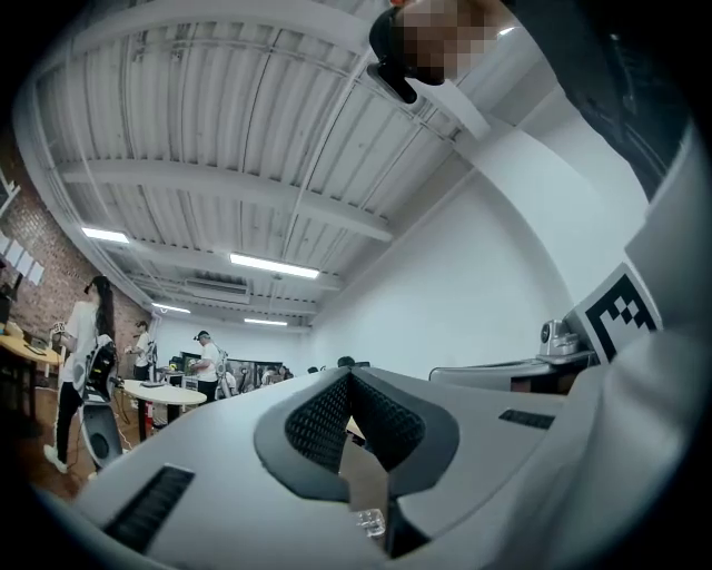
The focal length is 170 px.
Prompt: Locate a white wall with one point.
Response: (466, 278)

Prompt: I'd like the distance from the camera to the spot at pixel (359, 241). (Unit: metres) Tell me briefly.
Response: About 2.9 m from the camera.

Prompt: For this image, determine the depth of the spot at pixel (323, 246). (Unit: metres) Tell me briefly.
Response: 2.9 m from the camera.

